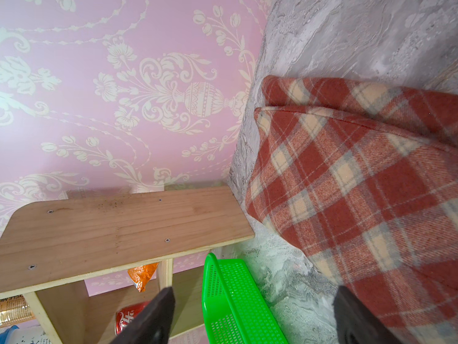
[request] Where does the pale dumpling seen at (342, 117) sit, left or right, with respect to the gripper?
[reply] no pale dumpling in this image
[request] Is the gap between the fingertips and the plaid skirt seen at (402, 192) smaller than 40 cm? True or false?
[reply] true
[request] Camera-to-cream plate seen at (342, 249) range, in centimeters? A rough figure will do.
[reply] not found
